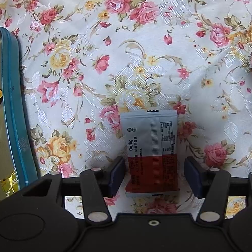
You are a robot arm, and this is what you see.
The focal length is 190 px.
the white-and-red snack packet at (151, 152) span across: 4.0 centimeters
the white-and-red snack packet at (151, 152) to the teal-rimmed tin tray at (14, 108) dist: 13.7 centimeters
